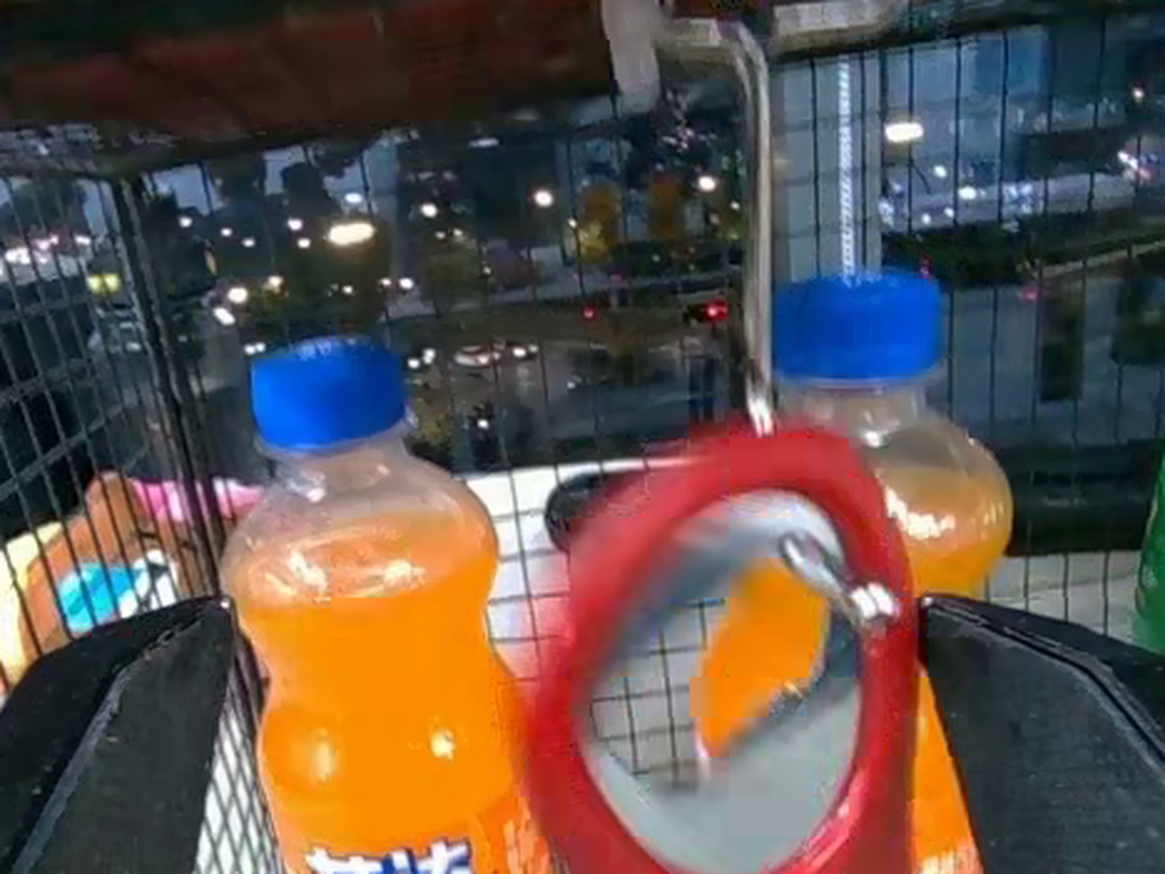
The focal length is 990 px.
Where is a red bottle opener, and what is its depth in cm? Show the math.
Location: (770, 867)
Edge pixels: (529, 793), (910, 758)
Apparent size = √((910 - 529)² + (793 - 758)²) = 383 px
Actual size ≈ 4.0 cm
Depth = focal length × actual size / apparent size = 990 × 4.0 / 383 = 10.3 cm
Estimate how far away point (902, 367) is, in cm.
17.8
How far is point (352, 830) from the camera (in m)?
0.219
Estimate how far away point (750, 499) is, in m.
0.097
